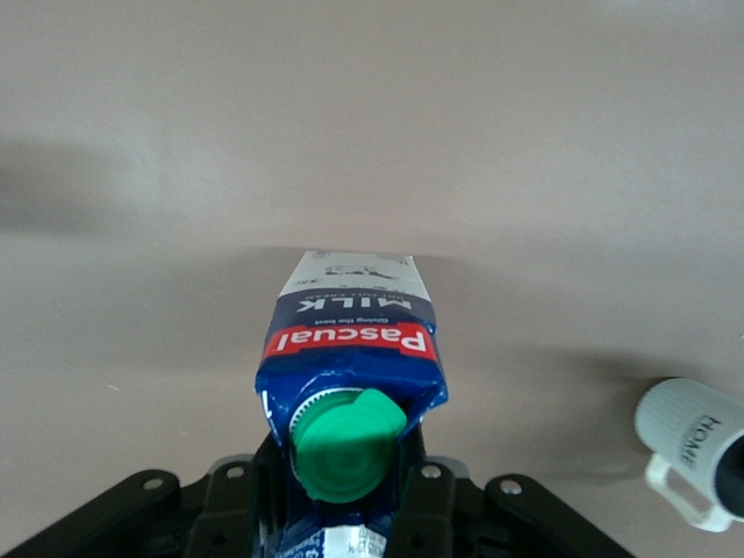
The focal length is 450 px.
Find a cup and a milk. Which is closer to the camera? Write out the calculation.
Cup: at (695, 450), depth ≈ 34.4 cm
Milk: at (349, 337), depth ≈ 15.0 cm
Comparison: 15.0 < 34.4
Closer: milk
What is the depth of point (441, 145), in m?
0.377
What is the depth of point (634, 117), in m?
0.378
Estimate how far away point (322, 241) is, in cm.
38.6
